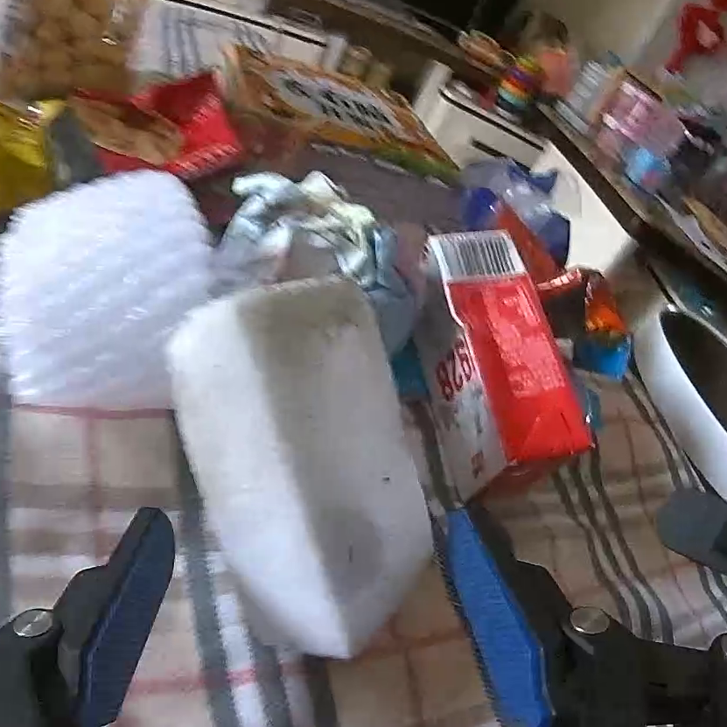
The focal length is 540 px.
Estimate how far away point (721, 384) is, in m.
0.386
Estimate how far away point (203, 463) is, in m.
0.113
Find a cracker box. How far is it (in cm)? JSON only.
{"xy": [506, 408], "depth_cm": 15.7}
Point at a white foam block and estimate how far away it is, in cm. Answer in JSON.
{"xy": [288, 412], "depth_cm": 10.9}
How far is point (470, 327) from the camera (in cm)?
17.0
